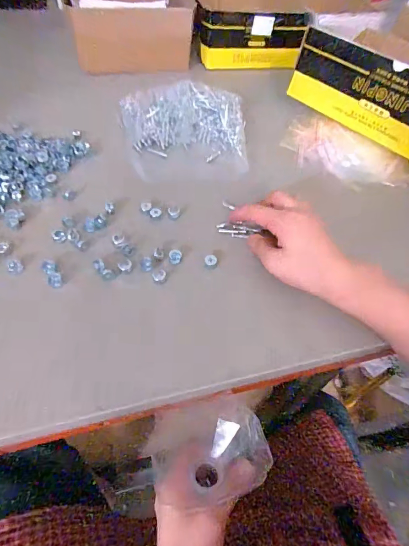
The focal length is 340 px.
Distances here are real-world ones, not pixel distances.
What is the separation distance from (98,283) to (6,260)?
4.05 inches

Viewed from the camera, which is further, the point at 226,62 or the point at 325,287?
the point at 226,62

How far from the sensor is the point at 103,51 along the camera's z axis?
2.138ft

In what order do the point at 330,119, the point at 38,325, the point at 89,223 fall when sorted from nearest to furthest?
1. the point at 38,325
2. the point at 89,223
3. the point at 330,119

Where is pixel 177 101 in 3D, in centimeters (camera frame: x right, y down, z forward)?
(-4.2, -27.0, 53.1)

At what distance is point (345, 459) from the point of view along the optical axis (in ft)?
1.67

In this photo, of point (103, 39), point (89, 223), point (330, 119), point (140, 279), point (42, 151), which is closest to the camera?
point (140, 279)

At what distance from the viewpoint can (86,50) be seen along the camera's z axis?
2.114 ft

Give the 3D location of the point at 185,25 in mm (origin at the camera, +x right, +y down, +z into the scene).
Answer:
(-35, -467, 637)

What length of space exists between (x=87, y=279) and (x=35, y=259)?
6.3 cm

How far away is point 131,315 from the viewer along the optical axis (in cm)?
34.7

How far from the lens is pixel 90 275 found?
1.159ft

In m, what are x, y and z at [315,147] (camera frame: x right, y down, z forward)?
(0.172, -0.195, 0.524)

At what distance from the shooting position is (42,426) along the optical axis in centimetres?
29.5

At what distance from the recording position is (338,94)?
0.52 m

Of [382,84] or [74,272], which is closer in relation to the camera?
[74,272]

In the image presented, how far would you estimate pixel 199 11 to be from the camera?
0.62 m

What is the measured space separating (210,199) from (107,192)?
0.438ft

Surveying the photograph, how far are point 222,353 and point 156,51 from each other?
617 mm

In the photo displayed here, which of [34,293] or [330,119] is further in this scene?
[330,119]

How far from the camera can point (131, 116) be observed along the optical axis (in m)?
0.52

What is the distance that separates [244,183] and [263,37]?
38.0cm

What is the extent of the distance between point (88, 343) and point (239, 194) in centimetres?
26.1
